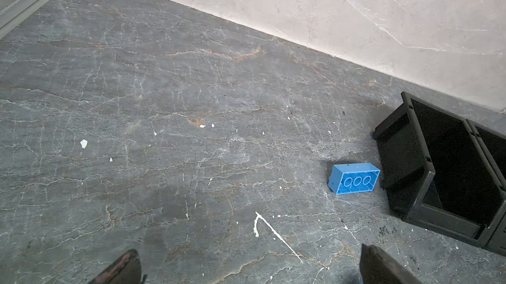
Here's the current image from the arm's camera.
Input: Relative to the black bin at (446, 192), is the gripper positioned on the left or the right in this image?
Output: left
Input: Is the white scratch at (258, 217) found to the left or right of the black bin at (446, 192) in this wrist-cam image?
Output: left
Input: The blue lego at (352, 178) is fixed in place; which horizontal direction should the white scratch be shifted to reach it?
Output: right
